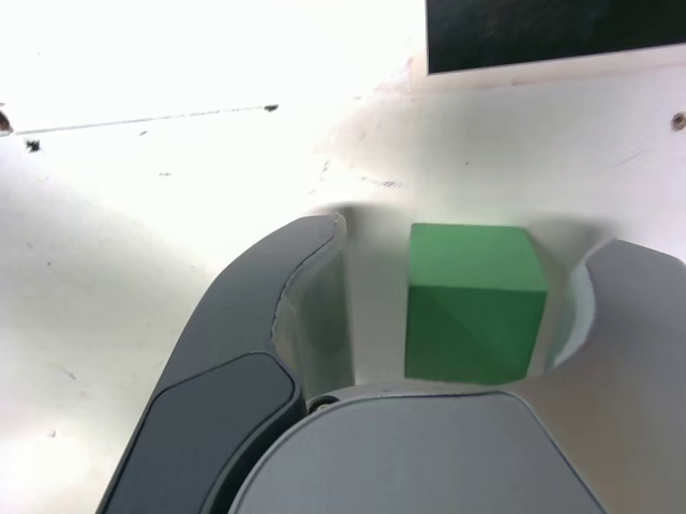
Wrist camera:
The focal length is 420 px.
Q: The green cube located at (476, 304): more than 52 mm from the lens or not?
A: yes
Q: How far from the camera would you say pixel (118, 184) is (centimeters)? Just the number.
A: 16.8
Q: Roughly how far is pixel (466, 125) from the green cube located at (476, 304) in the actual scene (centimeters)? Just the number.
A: 5.8
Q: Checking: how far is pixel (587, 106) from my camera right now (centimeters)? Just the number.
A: 12.5
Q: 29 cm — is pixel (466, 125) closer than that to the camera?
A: yes
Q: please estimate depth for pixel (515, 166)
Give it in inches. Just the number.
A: 5.4
